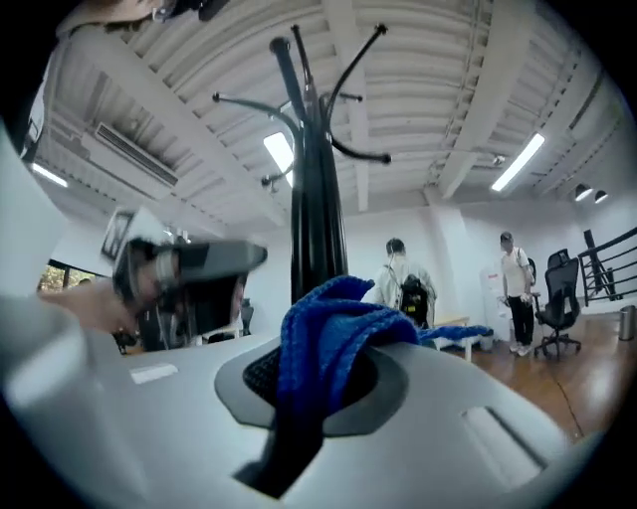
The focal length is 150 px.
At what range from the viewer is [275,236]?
3217 millimetres

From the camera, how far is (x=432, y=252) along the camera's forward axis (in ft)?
7.718

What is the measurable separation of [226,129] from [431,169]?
3118mm

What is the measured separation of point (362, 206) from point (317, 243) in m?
2.798

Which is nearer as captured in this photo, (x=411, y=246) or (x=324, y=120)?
(x=324, y=120)

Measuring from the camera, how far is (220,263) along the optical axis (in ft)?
0.394

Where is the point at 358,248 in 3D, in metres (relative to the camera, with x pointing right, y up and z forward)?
(0.745, 0.070, 2.697)

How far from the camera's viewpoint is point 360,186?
7.128ft

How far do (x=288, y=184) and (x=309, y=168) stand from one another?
2.540 meters

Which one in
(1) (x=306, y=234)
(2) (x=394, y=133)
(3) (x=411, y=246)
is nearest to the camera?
(1) (x=306, y=234)

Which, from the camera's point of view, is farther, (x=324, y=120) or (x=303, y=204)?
(x=324, y=120)

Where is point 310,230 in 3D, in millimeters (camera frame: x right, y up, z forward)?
(-7, 20, 135)

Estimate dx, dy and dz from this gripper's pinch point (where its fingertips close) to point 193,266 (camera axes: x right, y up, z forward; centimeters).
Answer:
(-10.3, 4.0, 0.4)

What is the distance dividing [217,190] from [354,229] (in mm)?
2649

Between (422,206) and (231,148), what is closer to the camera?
(231,148)

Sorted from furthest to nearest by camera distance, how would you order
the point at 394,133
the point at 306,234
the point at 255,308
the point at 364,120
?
the point at 255,308
the point at 394,133
the point at 364,120
the point at 306,234

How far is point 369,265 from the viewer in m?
2.578

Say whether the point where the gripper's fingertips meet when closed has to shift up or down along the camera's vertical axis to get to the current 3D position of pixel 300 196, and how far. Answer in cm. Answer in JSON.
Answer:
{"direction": "up", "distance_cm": 10.9}

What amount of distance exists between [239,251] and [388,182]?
2.953 meters

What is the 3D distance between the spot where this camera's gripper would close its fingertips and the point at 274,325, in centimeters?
315.1

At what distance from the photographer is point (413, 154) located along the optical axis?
1810 millimetres

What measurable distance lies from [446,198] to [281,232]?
3414mm

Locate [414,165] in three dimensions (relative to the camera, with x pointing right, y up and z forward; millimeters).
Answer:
(1570, 1409, 2005)

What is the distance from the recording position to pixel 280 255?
10.112 ft

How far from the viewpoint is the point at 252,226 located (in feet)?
11.289

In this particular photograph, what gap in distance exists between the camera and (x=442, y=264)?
224.6 cm

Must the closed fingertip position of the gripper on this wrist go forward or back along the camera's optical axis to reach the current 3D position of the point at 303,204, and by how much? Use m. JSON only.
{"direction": "forward", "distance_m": 0.038}
